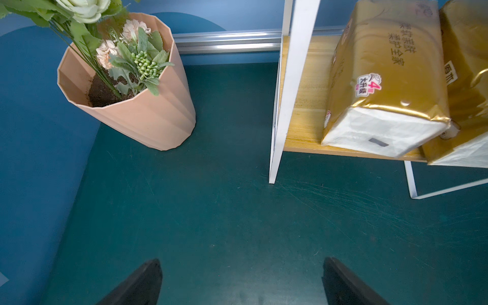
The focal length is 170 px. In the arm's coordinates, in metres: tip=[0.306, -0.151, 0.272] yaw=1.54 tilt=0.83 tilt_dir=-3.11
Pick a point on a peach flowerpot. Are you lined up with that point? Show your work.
Peach flowerpot: at (137, 113)
Where the gripper would land if lowered straight down: (250, 236)
Error right in the picture ~ -0.168 m
Error up in the picture ~ 0.168 m
Picture right, in the arm's axes = (cos(yaw), sin(yaw)) = (cos(1.54), sin(1.54)) = (0.031, 1.000)
Picture up, in the arm's axes = (-sin(yaw), cos(yaw)) = (-1.000, 0.031)
Move = error right * picture right + error up * picture up = -0.168 * (0.031, 1.000) + 0.168 * (-1.000, 0.031) = (-0.173, -0.163) m
New position = tip + move = (0.306, -0.151) + (-0.173, -0.163) = (0.133, -0.314) m
Distance to move = sqrt((-0.173)**2 + (-0.163)**2) = 0.238 m
Lined up (within 0.02 m)? 0.238 >= 0.02, so no
